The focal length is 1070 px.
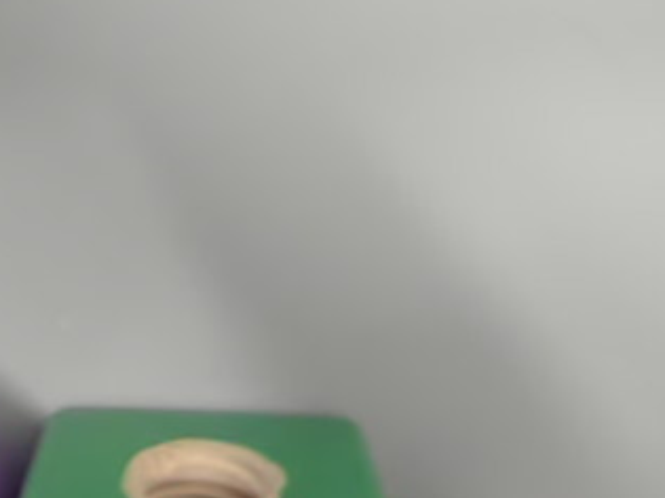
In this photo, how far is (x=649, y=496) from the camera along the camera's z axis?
11.3cm

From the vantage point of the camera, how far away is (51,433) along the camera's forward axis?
9.6 cm

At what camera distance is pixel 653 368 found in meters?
0.11

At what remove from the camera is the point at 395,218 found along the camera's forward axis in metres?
0.10

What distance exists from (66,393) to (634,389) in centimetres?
5.6

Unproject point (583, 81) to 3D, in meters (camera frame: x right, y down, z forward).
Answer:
(0.023, -0.015, 0.100)

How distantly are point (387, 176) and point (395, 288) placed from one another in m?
0.01

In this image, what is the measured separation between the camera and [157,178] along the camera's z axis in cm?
9.8

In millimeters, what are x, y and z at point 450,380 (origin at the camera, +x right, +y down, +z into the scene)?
(12, 13, 107)

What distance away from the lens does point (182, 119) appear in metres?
0.10

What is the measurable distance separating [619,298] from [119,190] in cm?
4.9

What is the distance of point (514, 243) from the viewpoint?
0.10m

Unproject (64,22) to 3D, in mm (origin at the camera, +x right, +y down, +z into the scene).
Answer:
(-24, -20, 93)

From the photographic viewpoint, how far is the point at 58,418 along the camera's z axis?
0.10m

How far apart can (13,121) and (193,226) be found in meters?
0.02

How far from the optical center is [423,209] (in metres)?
0.10

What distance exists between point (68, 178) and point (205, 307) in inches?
0.70

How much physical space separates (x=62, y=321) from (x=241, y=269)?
18 mm
